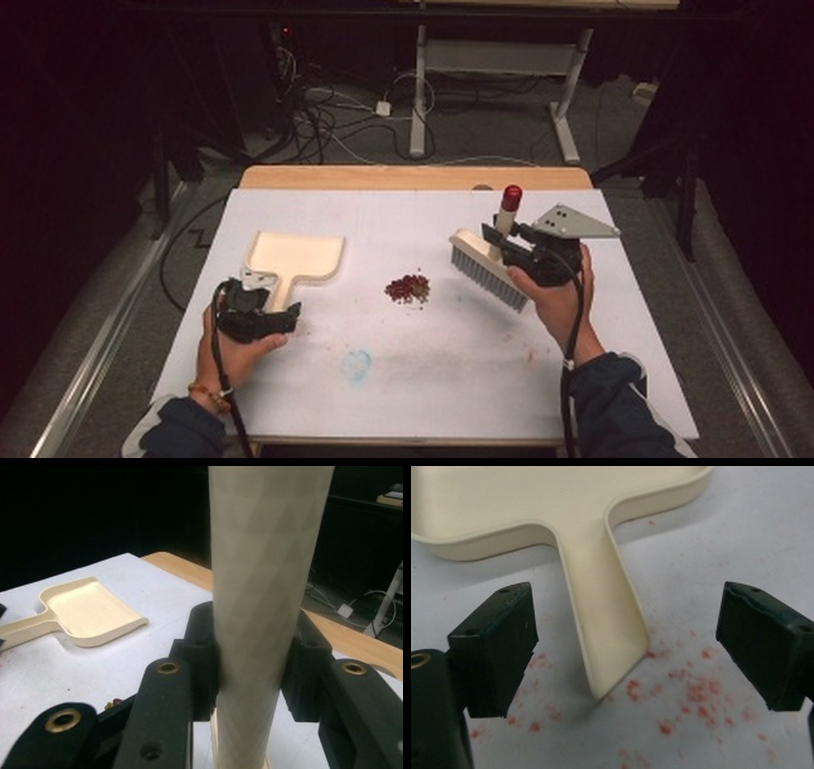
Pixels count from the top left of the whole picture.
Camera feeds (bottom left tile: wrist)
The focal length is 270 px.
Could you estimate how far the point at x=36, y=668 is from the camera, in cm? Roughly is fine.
roughly 34 centimetres
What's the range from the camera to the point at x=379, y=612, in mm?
roughly 1424 millimetres
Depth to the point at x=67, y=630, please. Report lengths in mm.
roughly 389 millimetres
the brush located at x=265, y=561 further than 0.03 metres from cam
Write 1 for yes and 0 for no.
1
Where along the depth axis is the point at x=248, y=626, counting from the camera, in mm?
roughly 71 millimetres
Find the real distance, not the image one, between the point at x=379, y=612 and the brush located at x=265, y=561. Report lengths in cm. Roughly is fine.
roughly 167 centimetres
